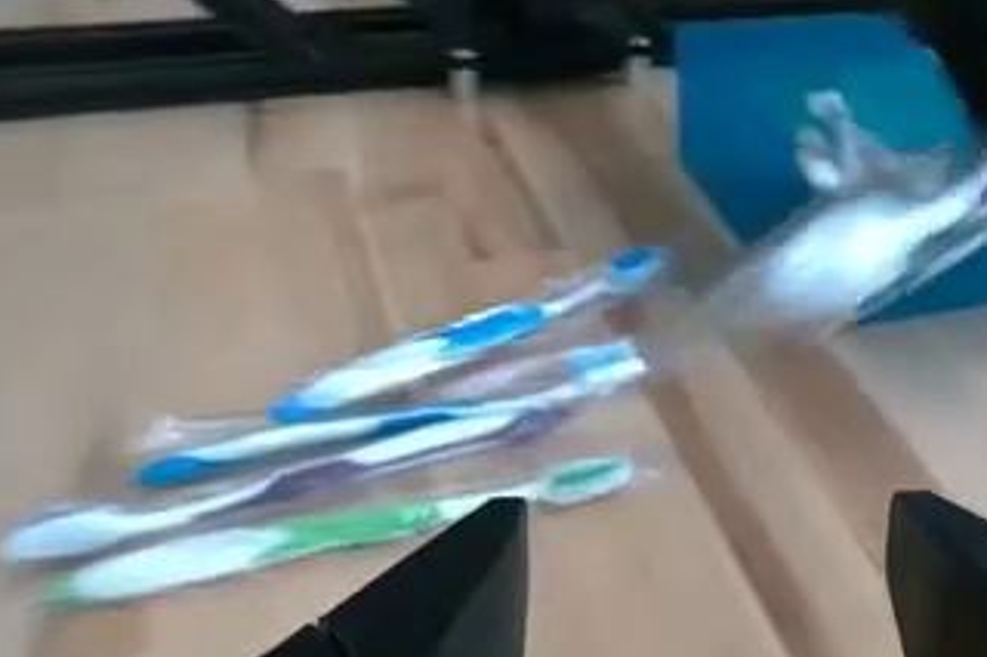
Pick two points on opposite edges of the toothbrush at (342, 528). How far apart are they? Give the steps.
Real size ≈ 19.1 cm
Opposite edges: (45, 592), (633, 466)
Size in pixels = √((633 − 45)² + (592 − 466)²) = 601 px
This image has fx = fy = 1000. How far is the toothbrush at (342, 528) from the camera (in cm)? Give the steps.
Distance from the camera = focal length × real size / size in pixels = 1000 × 19.1 / 601 = 31.8 cm
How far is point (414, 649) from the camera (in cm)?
6.9
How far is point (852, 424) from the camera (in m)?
0.391
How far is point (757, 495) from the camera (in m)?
0.358
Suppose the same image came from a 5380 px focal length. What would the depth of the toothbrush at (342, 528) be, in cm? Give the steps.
Distance from the camera = focal length × real size / size in pixels = 5380 × 19.1 / 601 = 171.0 cm
